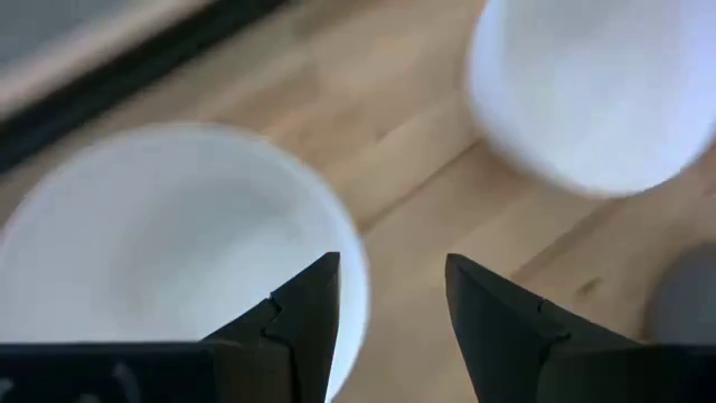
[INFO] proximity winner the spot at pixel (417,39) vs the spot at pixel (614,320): the spot at pixel (417,39)
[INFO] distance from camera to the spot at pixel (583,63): 26 centimetres
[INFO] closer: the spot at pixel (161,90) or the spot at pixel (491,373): the spot at pixel (491,373)
